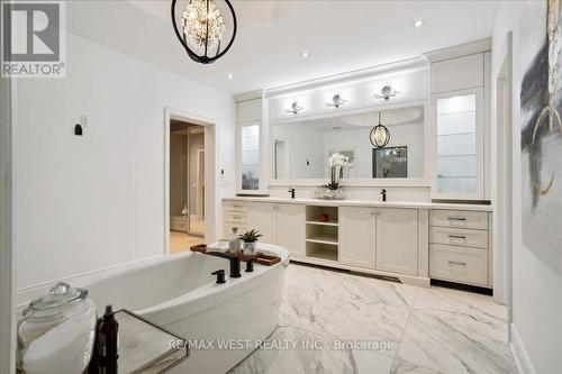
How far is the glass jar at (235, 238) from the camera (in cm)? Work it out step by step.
Edges: (234, 226), (234, 253)
True span ≈ 22.1 cm
Span in the image = 253 − 226 = 27 px
Focal length ≈ 270 px
Depth = focal length × true span ÷ span in the image = 270 × 22.1 ÷ 27 = 221.0 cm
